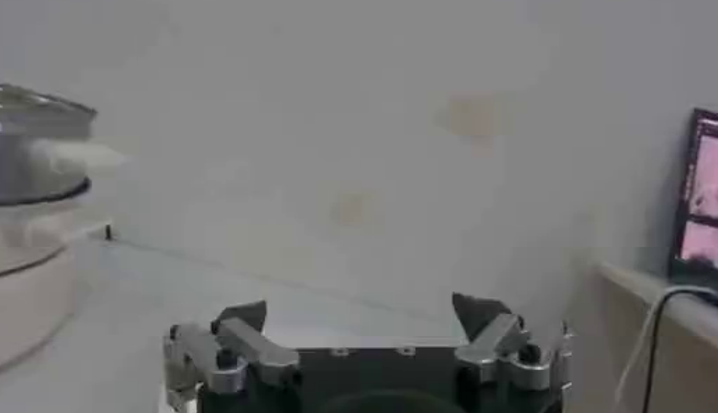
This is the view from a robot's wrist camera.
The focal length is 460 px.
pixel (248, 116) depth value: 0.672 m.
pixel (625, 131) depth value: 0.676 m.
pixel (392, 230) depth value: 0.702 m.
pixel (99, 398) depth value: 0.374 m.
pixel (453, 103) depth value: 0.667 m.
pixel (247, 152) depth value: 0.682 m.
